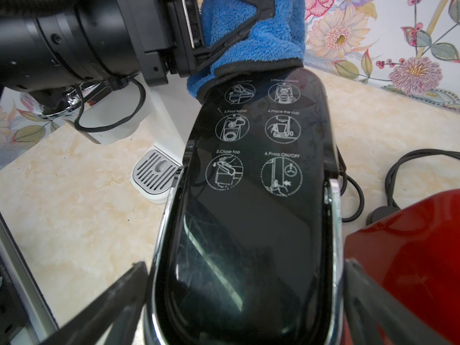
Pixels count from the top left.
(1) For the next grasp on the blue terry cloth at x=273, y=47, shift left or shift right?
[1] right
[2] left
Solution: 1
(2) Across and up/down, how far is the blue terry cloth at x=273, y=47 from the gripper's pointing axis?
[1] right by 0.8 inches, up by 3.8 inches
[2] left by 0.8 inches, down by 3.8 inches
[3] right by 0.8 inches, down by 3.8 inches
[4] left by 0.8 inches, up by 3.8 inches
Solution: 1
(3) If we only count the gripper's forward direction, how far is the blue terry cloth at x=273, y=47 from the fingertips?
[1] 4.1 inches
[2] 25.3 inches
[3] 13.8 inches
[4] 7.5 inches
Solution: 1
